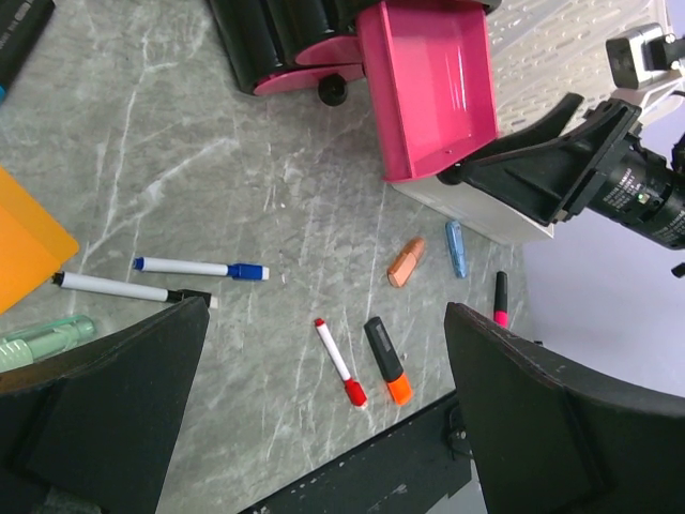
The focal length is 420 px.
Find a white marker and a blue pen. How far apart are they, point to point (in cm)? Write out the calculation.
White marker: at (241, 272), depth ≈ 34.8 cm
Blue pen: at (455, 240), depth ≈ 60.9 cm
Offset across the image ≈ 25.2 cm
Depth offset = 60.9 - 34.8 = 26.1 cm
Distance = √(offset across the image² + depth offset²) = √(25.2² + 26.1²) = 36.3 cm
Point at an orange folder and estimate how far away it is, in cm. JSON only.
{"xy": [36, 245], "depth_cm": 25.6}
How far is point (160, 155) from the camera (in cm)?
31.8
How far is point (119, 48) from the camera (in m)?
0.303
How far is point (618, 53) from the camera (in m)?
0.320
